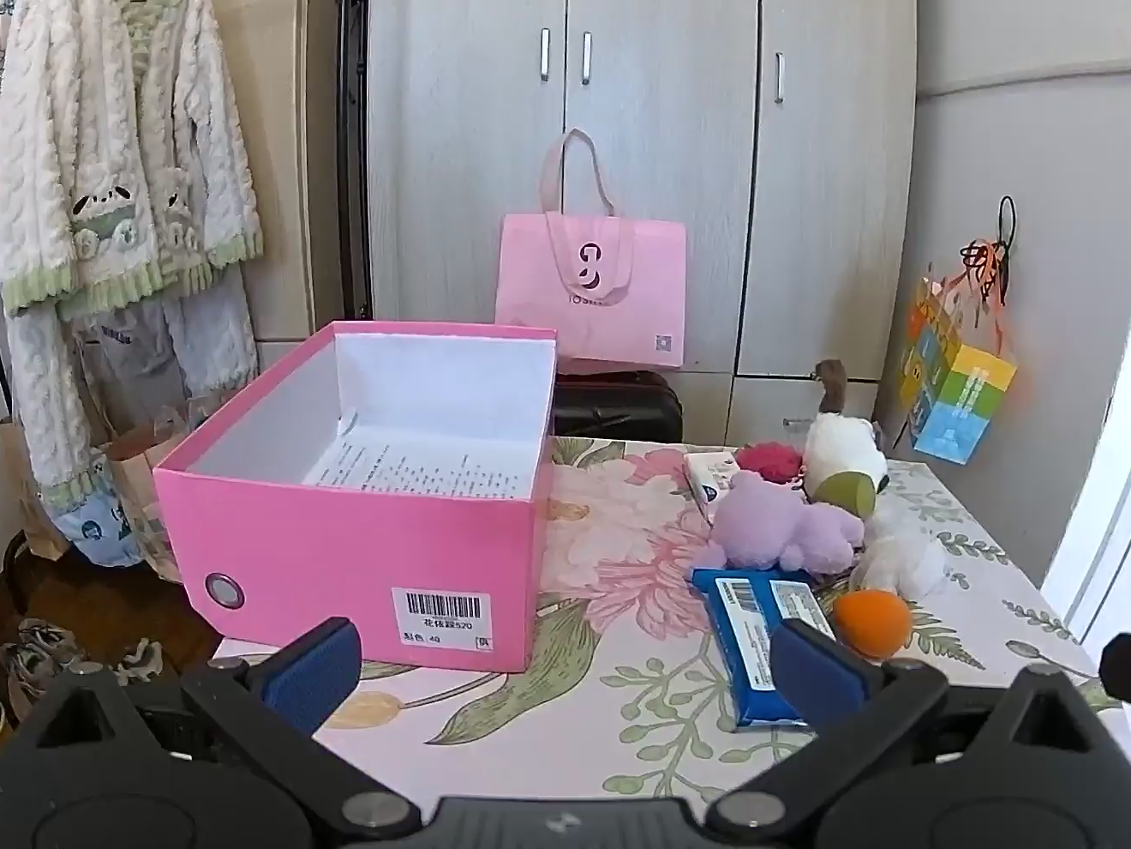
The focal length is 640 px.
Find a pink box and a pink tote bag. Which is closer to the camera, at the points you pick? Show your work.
Pink box: at (292, 527), depth ≈ 29.2 cm
Pink tote bag: at (601, 279), depth ≈ 102.9 cm
Comparison: 29.2 < 102.9
Closer: pink box
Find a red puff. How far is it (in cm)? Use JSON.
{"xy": [773, 461], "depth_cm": 49.7}
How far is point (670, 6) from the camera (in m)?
0.899
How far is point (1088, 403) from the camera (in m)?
0.617
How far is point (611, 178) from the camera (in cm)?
105.1
